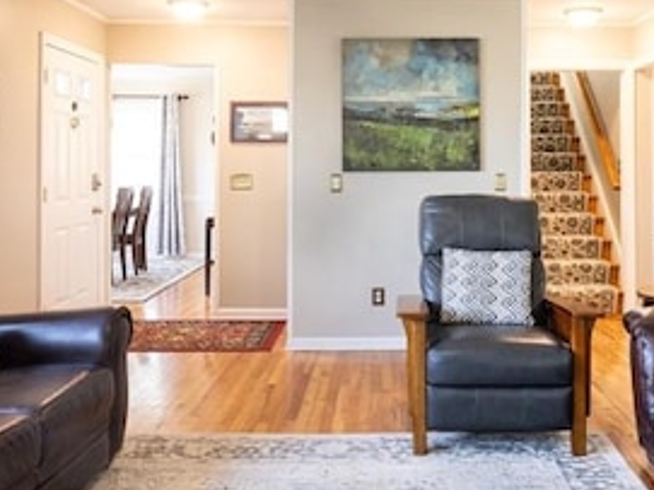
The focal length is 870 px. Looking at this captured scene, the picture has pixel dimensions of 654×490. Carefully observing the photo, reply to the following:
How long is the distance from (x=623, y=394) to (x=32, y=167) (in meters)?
3.94

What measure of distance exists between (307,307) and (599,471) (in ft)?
10.1

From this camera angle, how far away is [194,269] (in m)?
11.4

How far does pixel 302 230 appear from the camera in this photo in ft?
20.1

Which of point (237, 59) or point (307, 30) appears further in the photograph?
point (237, 59)

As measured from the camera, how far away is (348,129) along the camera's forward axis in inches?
239

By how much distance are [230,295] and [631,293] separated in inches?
133

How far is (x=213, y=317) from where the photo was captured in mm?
7515

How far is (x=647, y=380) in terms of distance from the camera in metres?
3.18

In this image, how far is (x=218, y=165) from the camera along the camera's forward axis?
7.39 meters

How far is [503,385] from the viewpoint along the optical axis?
3529 millimetres

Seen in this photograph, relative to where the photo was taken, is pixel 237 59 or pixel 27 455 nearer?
pixel 27 455

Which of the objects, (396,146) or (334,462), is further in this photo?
(396,146)

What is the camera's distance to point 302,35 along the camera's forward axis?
20.0 feet

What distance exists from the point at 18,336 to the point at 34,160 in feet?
9.00

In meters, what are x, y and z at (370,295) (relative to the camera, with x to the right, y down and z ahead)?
(0.31, 0.36, 6.12)

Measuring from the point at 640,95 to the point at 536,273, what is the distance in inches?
135

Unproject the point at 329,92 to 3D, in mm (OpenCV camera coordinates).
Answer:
(26, -1021, 6079)

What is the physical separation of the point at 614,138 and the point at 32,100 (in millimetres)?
4908

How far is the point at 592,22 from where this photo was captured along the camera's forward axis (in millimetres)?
6594

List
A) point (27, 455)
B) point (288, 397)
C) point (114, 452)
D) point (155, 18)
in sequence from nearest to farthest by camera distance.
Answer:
point (27, 455) < point (114, 452) < point (288, 397) < point (155, 18)

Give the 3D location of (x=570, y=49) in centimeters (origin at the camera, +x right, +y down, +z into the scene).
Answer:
(195, -154, 702)

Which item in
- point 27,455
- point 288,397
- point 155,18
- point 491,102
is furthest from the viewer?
point 155,18
